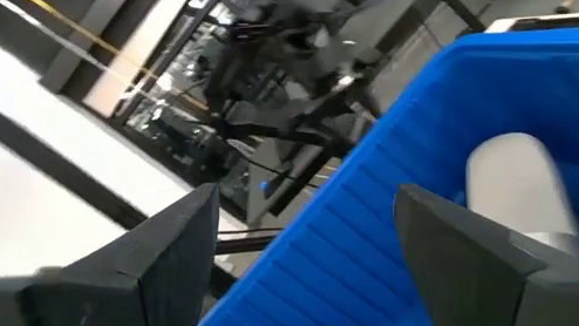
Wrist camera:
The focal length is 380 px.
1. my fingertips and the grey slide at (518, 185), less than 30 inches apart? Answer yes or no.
Yes
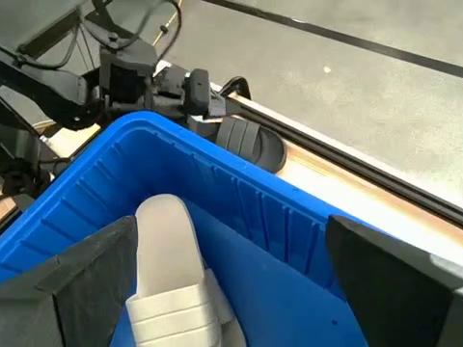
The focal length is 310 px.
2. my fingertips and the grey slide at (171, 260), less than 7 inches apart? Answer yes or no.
No
